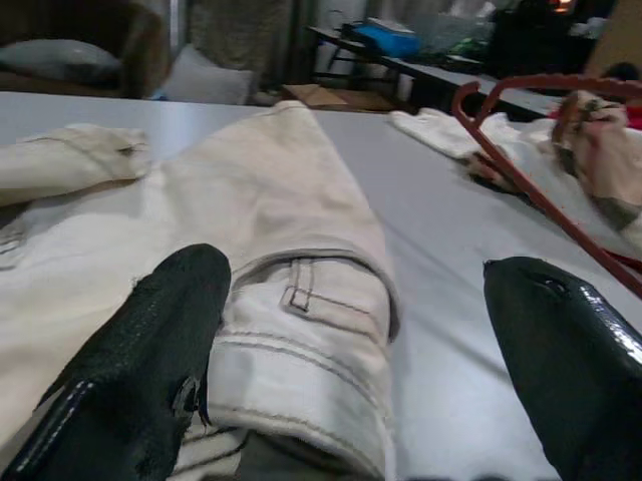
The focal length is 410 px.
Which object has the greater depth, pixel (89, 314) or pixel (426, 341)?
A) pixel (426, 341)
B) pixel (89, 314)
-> A)
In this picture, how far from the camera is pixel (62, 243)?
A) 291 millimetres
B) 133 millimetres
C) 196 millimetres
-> C)
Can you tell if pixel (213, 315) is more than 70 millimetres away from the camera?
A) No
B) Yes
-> B)
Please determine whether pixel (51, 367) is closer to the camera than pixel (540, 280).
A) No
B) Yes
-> A)
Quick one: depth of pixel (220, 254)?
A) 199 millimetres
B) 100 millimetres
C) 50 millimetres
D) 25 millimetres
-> B)
